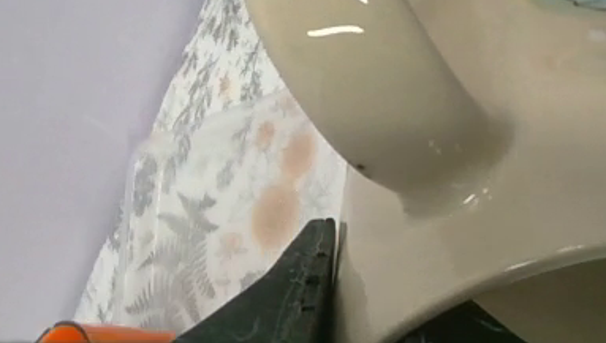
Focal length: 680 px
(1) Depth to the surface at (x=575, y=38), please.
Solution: Roughly 4.3 inches.
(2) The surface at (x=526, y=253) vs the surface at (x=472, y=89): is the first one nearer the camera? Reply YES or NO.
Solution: YES.
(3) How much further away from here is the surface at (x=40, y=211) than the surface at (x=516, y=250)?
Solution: The surface at (x=40, y=211) sits 18.3 inches further back.
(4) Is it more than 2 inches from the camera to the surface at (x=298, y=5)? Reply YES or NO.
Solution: YES.
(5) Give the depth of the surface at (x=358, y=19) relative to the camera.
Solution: Approximately 3.1 inches.
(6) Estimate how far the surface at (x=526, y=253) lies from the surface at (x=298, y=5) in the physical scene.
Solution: I'd say 1.6 inches.
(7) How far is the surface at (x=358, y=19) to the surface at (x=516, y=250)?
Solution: Roughly 1.3 inches.
